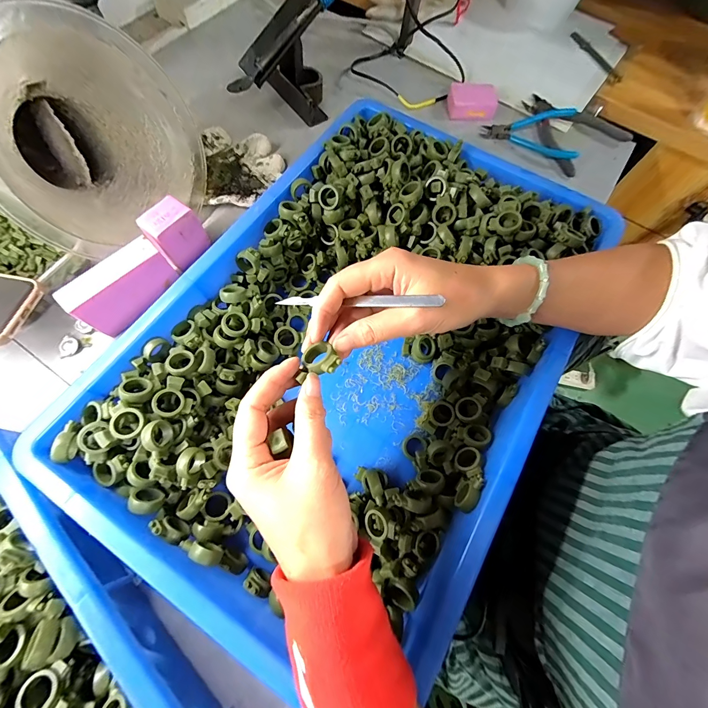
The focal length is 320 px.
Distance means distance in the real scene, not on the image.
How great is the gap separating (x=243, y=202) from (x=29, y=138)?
0.310 m

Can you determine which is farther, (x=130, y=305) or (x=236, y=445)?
(x=130, y=305)

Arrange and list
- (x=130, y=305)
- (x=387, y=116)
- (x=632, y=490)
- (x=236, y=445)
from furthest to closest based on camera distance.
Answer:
(x=387, y=116)
(x=130, y=305)
(x=632, y=490)
(x=236, y=445)

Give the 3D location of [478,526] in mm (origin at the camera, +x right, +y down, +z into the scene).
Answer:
(104, 145, 270)

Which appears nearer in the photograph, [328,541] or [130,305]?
[328,541]

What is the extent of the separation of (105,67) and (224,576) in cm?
51.5

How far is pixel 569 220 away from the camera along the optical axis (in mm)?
374

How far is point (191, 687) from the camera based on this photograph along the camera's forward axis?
0.264 m

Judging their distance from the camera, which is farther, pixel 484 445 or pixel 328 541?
pixel 484 445

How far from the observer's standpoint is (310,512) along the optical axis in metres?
0.186

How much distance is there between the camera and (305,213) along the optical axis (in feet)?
1.196

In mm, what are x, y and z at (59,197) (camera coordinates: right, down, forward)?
(-348, -185, 381)

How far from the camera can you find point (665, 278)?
27.6 cm

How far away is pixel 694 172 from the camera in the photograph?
587 mm

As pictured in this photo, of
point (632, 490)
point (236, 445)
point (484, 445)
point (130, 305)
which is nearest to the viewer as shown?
point (236, 445)

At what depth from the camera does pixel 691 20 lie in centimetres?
65.8

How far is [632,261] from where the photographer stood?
284 mm

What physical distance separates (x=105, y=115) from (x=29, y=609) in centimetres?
51.0

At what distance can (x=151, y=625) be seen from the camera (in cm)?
27.9

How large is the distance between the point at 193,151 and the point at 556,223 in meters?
0.448

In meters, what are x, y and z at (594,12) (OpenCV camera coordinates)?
(0.509, -0.721, 0.680)

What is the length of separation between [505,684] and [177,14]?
1167mm

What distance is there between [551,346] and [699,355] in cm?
10.8
